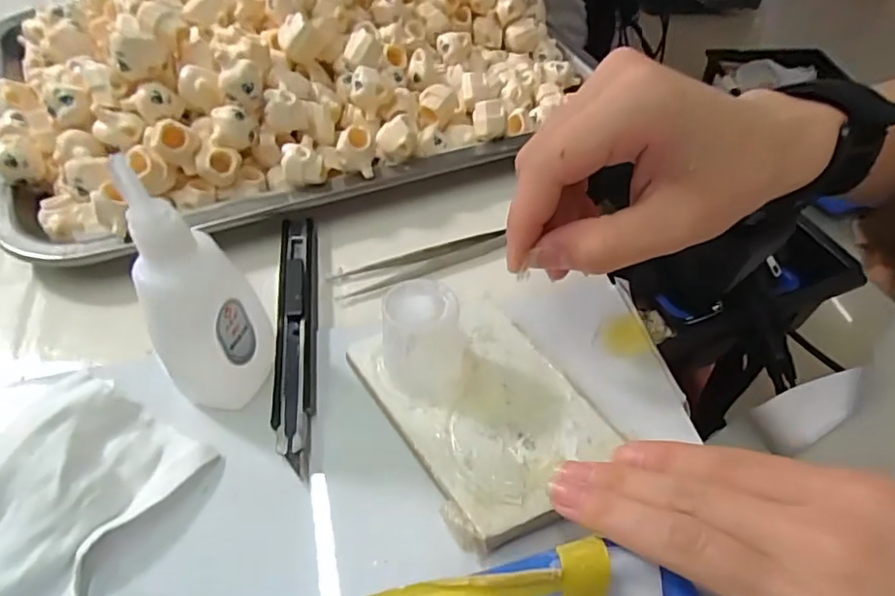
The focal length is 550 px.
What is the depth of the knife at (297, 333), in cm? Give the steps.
Opposite edges: (307, 217), (293, 470)
Real size across the line of sight ≈ 11.2 cm
Size in pixels = sqrt((307 - 293)^2 + (470 - 217)^2) = 253 px
Depth = focal length * real size / size in pixels = 550 * 11.2 / 253 = 24.3 cm
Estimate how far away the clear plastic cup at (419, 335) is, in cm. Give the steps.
Opposite edges: (424, 279), (424, 403)
Real size across the line of sight ≈ 4.8 cm
Size in pixels = 403 - 279 = 124 px
Depth = focal length * real size / size in pixels = 550 * 4.8 / 124 = 21.3 cm
